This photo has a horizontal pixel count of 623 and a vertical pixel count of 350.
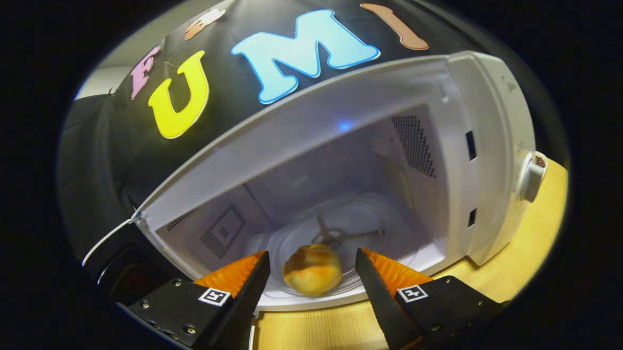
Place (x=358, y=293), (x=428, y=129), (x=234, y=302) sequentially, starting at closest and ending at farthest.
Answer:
(x=234, y=302) → (x=428, y=129) → (x=358, y=293)

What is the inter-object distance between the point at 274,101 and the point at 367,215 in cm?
37.9

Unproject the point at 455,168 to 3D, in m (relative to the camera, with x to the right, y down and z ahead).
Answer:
(0.102, -0.007, 0.094)

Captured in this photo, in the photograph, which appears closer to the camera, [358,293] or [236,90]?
[358,293]

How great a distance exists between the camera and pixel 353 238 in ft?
0.763

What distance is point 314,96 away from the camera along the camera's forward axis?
8.5cm

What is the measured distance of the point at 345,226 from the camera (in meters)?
0.264

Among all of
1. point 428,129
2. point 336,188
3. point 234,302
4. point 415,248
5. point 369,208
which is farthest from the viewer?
point 336,188

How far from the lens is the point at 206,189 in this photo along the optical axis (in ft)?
0.346

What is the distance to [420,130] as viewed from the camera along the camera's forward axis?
11.1 cm

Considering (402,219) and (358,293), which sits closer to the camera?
(358,293)

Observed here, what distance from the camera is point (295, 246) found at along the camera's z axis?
267 mm

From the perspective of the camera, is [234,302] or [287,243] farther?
[287,243]

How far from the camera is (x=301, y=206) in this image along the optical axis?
351 millimetres

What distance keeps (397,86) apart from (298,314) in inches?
11.87

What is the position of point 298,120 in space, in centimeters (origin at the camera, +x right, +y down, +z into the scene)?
(-0.7, -3.4, 9.1)

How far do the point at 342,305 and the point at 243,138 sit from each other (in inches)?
9.39

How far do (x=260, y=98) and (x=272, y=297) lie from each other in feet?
1.619

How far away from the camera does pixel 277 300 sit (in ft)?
0.552

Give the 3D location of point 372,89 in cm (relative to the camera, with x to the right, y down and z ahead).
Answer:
(3.3, -5.4, 8.1)

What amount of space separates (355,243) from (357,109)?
0.671 feet

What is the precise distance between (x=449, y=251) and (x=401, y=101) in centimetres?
17.2

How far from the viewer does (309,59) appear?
1.176ft
